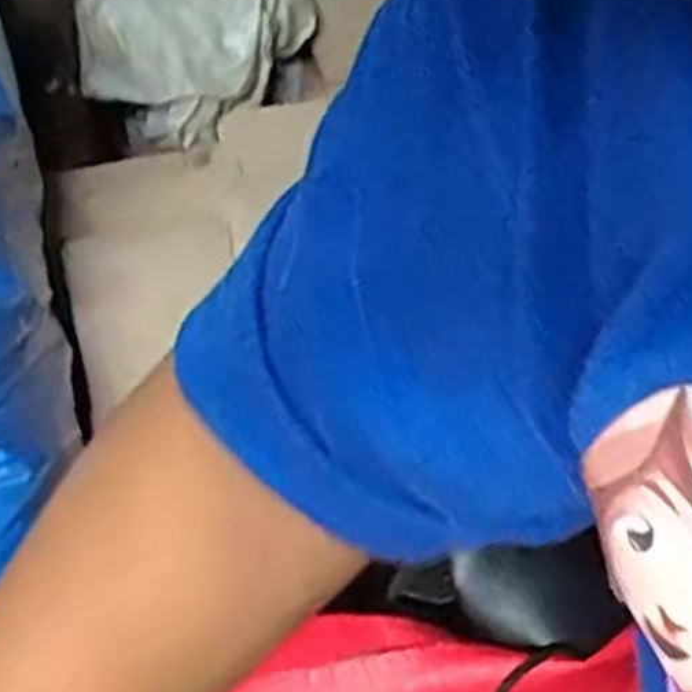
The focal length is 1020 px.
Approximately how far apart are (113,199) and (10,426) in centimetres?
17.6

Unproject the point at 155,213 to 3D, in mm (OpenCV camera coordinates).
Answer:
(-119, -83, 639)

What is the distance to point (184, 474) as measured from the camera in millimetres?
306

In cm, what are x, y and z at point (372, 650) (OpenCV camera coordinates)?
(1.0, 11.9, 40.1)

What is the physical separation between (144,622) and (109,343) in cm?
35.7

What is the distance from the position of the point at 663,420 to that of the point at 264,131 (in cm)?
59.3

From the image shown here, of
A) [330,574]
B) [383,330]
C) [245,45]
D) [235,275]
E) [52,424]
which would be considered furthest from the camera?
[245,45]

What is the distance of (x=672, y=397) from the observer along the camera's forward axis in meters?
0.139

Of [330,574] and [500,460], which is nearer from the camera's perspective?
[500,460]

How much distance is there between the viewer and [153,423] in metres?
0.312

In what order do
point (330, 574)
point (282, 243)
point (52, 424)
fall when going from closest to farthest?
point (282, 243)
point (330, 574)
point (52, 424)

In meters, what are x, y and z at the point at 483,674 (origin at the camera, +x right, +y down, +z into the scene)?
(0.053, 0.127, 0.395)

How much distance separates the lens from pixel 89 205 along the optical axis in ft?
2.090

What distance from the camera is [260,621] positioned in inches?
12.92

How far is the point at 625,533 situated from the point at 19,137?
46.9 cm

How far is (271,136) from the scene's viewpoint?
0.704 m

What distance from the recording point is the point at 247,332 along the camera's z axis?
10.99 inches

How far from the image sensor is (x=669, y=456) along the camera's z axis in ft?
0.450

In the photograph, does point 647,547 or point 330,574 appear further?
point 330,574

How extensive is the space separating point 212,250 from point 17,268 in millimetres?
138

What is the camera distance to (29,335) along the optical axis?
1.787ft

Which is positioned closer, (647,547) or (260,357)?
(647,547)

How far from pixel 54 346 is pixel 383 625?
269 millimetres
